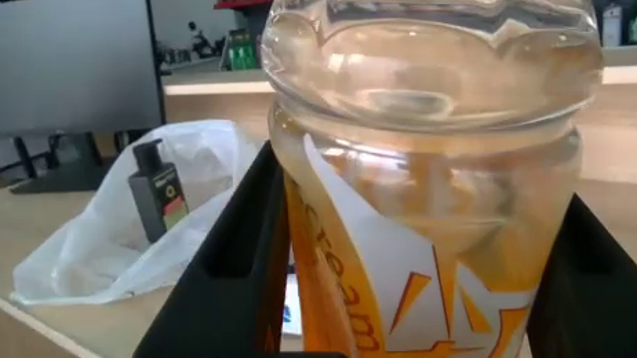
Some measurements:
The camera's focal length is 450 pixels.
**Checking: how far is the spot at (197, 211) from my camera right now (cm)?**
About 54.1 cm from the camera.

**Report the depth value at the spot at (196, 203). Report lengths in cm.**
It's roughly 71.6 cm from the lens.

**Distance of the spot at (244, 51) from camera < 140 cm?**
No.

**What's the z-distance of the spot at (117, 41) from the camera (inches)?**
Close to 35.8 in.

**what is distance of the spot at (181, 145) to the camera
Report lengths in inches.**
I'd estimate 28.4 in.

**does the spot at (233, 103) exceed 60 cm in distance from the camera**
Yes.

